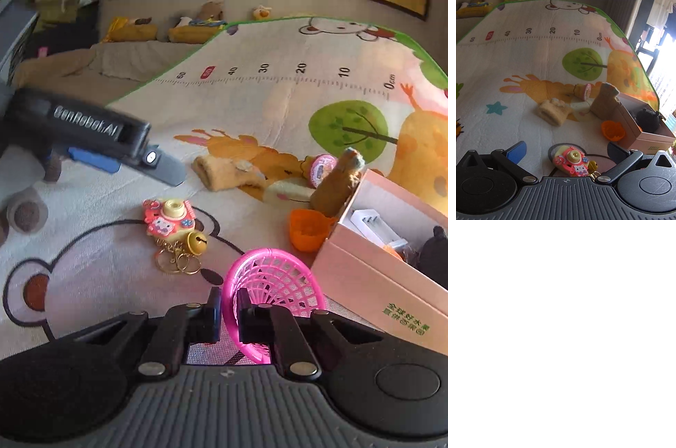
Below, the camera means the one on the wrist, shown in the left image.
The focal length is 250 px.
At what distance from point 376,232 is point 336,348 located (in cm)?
28.8

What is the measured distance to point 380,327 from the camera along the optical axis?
7.20 inches

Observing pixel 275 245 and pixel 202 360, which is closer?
pixel 202 360

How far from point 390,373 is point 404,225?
13.24 inches

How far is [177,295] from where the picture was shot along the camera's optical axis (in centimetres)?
18.9

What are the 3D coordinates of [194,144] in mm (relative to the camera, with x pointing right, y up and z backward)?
(-50, 132, -411)

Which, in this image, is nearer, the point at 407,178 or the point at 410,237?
the point at 410,237

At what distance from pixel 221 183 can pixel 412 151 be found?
1.184 feet

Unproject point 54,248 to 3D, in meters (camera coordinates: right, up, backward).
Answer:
(-0.154, -0.021, -0.196)

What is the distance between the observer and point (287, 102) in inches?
19.81

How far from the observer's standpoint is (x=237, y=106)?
56.8 cm

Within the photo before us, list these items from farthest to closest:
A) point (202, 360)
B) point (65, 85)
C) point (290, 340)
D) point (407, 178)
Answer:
point (65, 85), point (407, 178), point (202, 360), point (290, 340)

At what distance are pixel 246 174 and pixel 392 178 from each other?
0.901 feet

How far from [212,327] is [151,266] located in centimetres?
12.5

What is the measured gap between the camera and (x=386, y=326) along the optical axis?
178 mm

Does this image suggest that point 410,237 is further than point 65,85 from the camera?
No

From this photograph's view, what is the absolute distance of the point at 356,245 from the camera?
17.5 cm

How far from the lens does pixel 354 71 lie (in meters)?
0.426

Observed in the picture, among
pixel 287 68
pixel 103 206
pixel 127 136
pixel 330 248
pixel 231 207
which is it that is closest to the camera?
pixel 127 136

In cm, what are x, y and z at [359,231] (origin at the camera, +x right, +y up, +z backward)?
(17.4, -0.9, -30.1)

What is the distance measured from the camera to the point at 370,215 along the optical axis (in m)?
0.310

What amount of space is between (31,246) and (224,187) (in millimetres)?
230

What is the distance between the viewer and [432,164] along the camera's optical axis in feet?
1.134
